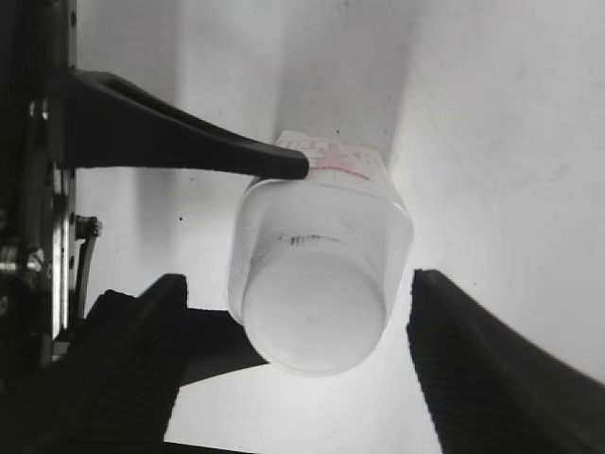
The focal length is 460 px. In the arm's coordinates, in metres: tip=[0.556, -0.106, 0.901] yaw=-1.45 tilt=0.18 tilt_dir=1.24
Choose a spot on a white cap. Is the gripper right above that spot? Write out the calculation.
White cap: pixel (314, 306)
Spot straight below the gripper: (300, 305)
Offset right in the image ~ 0.004 m
Offset up in the image ~ 0.000 m
Image right, in the arm's axes = (cos(yaw), sin(yaw)) = (cos(-1.45), sin(-1.45)) = (0.121, -0.993)
Image up, in the arm's axes = (-sin(yaw), cos(yaw)) = (0.993, 0.121)
Move = offset right * image right + offset up * image up = 0.004 * (0.121, -0.993) + 0.000 * (0.993, 0.121) = (0.000, -0.004) m
Goal = tip + move = (0.556, -0.106) + (0.000, -0.004) = (0.556, -0.110) m
Length of the move = sqrt(0.000**2 + (-0.004)**2) = 0.004 m
Lined up (within 0.02 m)? 0.004 < 0.02, so yes
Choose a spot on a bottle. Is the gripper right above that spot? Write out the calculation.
Bottle: pixel (322, 241)
Spot straight below the gripper: (300, 305)
Offset right in the image ~ 0.005 m
Offset up in the image ~ 0.015 m
Image right, in the arm's axes = (cos(yaw), sin(yaw)) = (cos(-1.45), sin(-1.45)) = (0.121, -0.993)
Image up, in the arm's axes = (-sin(yaw), cos(yaw)) = (0.993, 0.121)
Move = offset right * image right + offset up * image up = 0.005 * (0.121, -0.993) + 0.015 * (0.993, 0.121) = (0.015, -0.003) m
Goal = tip + move = (0.556, -0.106) + (0.015, -0.003) = (0.571, -0.109) m
Length of the move = sqrt(0.015**2 + (-0.003)**2) = 0.015 m
Lined up (within 0.02 m)? 0.015 < 0.02, so yes
